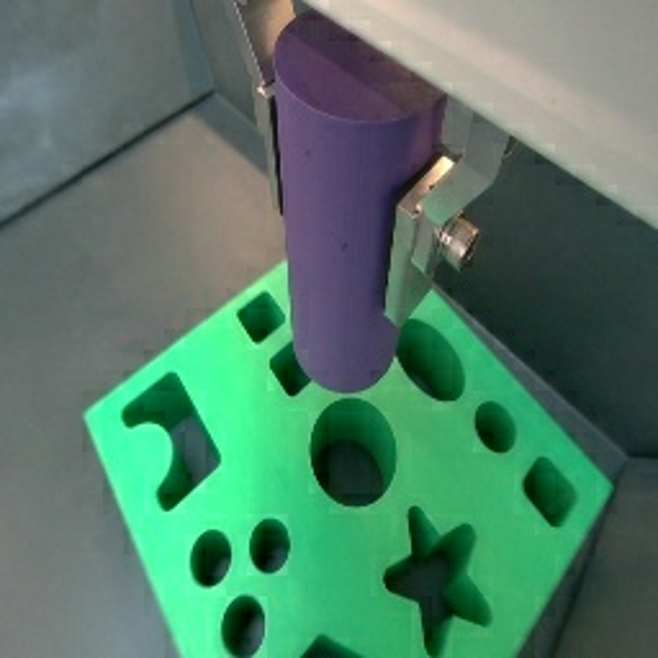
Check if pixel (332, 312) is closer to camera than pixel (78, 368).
yes
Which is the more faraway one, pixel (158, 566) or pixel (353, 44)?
That's pixel (158, 566).
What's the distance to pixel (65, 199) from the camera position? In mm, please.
About 401 millimetres.
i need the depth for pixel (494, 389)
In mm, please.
I'd say 265 millimetres.
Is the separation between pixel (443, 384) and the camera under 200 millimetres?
no
